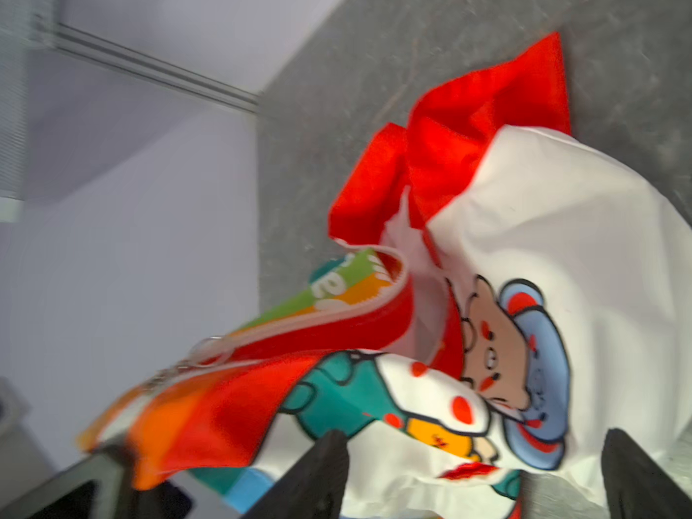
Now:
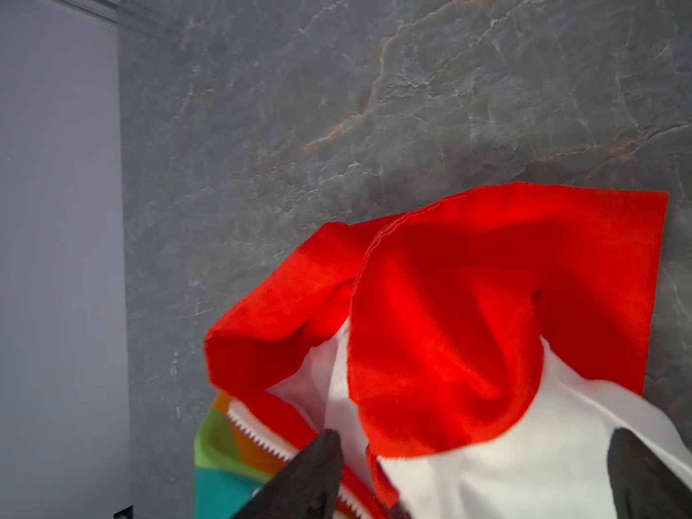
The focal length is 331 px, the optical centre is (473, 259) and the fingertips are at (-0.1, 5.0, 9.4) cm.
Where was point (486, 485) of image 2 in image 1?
[481, 195]
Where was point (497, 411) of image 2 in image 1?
[479, 152]
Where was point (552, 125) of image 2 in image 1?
[505, 37]
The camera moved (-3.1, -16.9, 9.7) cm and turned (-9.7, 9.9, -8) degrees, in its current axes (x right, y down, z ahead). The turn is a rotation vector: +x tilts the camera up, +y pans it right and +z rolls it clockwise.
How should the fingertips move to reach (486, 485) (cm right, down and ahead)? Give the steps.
Match in image 1: (481, 195)
Lens distortion: small
Corrected for the turn = (481, 195) rotated by (9.7, -9.9, 8) degrees = (436, 131)
Parallax in y = 131 − 485 = -354 px
Pixels from centre = 131 − 259 = -128 px
Depth = (focal length × move down − pixels from centre × move ahead) ÷ parallax = (331 × (-16.9) − (-128) × 9.7) ÷ (-354) = (-5593.9 − (-1241.6)) ÷ (-354) = -4352.3 ÷ (-354) = 12.3 cm
Right of the camera ≈ 0.4 cm
Down from the camera ≈ 7.9 cm
Offset = (right, down, depth) − fingertips = (0.4, 7.9, 12.3) − (-0.1, 5.0, 9.4) = (0.5, 2.9, 2.9) cm
Would the fingertips close on that exact spot? no
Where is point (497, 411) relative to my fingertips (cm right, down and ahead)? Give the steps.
Match in image 1: (479, 152)
Lens distortion: small, but non-square pixels can throw off triangulation
Depth ≈ 12.8 cm
Right of the camera ≈ 0.9 cm
Down from the camera ≈ 5.5 cm
Offset = (right, down, depth) − fingertips = (0.9, 5.5, 12.8) − (-0.1, 5.0, 9.4) = (1.0, 0.5, 3.4) cm
Would the fingertips close on that exact spot? no
